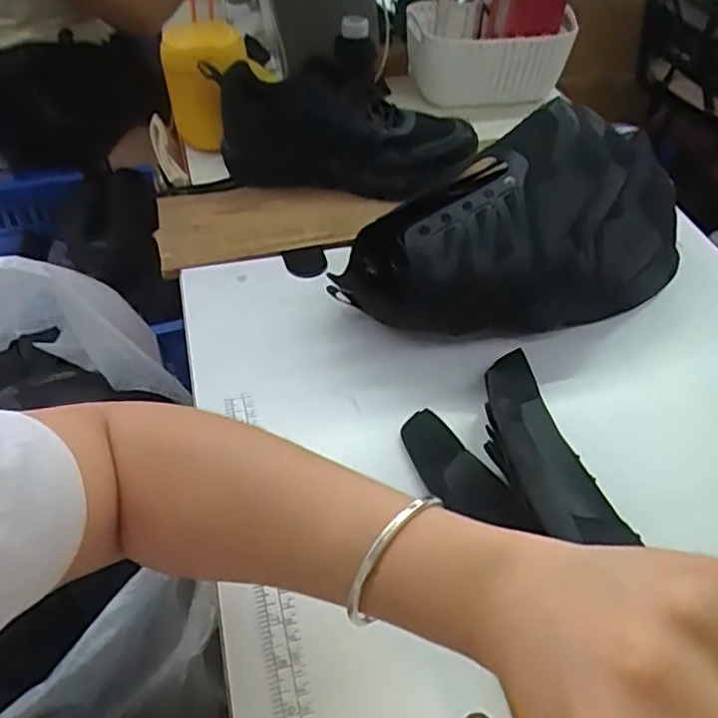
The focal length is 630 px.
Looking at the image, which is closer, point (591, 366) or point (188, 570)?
point (188, 570)

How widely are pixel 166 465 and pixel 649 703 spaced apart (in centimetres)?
21.6

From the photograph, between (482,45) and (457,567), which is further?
(482,45)

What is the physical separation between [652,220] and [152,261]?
0.527 meters

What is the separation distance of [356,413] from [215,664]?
24.0cm

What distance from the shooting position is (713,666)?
0.160m

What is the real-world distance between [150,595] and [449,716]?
10.31 inches

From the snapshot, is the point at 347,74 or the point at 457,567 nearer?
the point at 457,567

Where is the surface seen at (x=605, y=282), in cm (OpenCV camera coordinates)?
(20.1, -6.2, 51.7)

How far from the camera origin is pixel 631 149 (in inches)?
19.83

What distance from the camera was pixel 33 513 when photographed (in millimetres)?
251

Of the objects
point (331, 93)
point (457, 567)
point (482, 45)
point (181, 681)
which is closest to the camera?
point (457, 567)

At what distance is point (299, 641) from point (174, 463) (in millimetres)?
151

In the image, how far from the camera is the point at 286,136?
25.57 inches

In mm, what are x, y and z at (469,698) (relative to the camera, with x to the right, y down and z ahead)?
(62, 191, 356)

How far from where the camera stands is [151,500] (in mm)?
301

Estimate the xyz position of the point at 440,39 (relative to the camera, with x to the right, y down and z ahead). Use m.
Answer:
(0.099, -0.390, 0.774)

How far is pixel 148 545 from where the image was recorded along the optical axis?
0.312m

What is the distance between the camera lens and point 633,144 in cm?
51.9

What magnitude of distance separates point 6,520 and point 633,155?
494mm

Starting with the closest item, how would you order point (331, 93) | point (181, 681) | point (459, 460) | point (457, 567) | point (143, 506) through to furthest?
point (457, 567)
point (143, 506)
point (459, 460)
point (181, 681)
point (331, 93)

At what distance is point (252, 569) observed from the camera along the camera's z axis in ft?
0.955

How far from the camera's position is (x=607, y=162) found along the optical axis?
48.1cm
